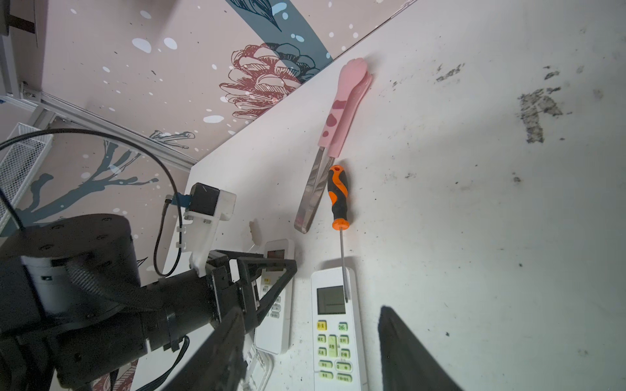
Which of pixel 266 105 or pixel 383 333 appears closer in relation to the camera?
pixel 383 333

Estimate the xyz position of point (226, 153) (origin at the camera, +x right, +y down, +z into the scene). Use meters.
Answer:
(-0.233, -0.097, 0.594)

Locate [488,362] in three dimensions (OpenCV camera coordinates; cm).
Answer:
(12.5, 11.3, 15.5)

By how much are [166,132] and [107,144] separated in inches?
6.69

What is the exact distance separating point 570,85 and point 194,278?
36.6 centimetres

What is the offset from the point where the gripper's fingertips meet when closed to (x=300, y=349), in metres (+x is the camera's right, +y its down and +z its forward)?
(-0.013, 0.124, 0.165)

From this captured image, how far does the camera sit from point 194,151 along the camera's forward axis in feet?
2.494

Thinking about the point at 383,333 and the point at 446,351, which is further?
the point at 446,351

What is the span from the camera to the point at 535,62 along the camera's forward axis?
190 mm

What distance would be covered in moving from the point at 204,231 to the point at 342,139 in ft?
0.672

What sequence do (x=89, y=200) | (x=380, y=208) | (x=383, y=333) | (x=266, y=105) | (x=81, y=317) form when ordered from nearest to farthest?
(x=383, y=333) < (x=81, y=317) < (x=380, y=208) < (x=266, y=105) < (x=89, y=200)

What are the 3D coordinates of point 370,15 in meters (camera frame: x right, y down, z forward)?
(0.096, -0.272, 0.360)

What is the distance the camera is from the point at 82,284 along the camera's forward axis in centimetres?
14.8

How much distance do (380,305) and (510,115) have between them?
0.199m

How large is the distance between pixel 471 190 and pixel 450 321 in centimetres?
10.4

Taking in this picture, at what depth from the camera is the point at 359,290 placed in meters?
0.233

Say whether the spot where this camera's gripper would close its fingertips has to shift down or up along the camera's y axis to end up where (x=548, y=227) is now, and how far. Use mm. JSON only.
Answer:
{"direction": "up", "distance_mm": 27}

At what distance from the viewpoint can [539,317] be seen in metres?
0.146

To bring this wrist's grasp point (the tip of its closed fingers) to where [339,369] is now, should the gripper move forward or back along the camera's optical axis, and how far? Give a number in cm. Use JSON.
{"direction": "forward", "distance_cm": 11.0}

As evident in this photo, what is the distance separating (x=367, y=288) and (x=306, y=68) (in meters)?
0.409

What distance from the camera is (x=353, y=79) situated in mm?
298

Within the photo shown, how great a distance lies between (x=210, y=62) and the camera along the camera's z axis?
0.466 meters

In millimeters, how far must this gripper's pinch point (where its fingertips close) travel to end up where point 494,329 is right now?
153

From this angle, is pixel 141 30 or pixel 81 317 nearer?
pixel 81 317

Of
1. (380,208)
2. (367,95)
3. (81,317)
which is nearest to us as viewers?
(81,317)

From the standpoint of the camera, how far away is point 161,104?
0.581 metres

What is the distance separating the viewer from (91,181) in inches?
24.29
